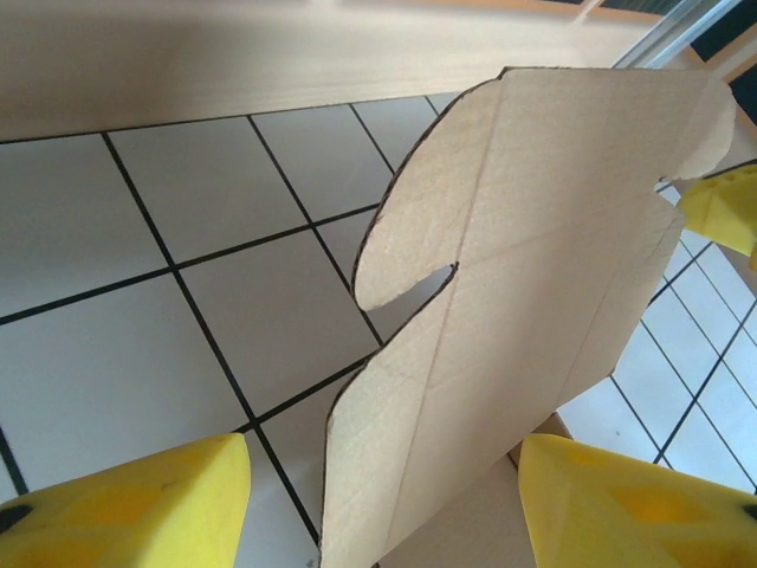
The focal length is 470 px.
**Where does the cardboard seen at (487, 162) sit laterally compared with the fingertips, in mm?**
25 millimeters to the right

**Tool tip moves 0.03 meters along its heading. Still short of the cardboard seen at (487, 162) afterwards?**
Yes

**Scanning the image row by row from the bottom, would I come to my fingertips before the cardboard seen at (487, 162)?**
Yes

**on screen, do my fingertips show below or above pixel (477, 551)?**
Above

